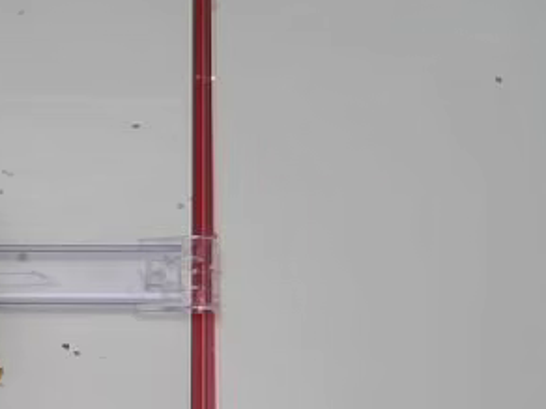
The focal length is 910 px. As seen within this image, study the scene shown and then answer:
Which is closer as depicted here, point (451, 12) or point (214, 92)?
point (214, 92)

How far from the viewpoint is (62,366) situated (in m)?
0.373

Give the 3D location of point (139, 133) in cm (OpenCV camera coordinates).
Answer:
(-6.8, -3.6, 46.2)

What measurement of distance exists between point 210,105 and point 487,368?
7.53 inches

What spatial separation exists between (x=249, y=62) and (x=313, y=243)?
0.125 metres

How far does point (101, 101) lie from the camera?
0.475 m

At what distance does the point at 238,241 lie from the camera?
1.387 ft

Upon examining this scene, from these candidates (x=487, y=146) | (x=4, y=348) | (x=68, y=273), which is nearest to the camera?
(x=4, y=348)

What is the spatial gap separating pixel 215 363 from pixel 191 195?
0.093m

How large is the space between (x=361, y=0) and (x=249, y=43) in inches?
2.91

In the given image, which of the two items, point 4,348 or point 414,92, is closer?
point 4,348

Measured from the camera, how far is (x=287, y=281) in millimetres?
411

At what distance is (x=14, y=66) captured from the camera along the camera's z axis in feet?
1.596

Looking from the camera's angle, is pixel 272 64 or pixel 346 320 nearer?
pixel 346 320

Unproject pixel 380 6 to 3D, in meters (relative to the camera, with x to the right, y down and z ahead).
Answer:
(0.059, -0.111, 0.536)

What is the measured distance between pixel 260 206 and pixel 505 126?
5.31 inches

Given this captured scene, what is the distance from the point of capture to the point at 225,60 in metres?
0.500

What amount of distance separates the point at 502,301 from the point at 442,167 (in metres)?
0.079

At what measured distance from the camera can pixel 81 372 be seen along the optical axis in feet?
1.222

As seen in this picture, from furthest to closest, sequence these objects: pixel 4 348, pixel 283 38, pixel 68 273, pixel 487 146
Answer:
pixel 283 38 > pixel 487 146 > pixel 68 273 > pixel 4 348

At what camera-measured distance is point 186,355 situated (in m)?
0.382

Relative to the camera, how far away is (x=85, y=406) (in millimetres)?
363

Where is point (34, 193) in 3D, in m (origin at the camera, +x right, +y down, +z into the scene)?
(-0.115, -0.006, 0.432)
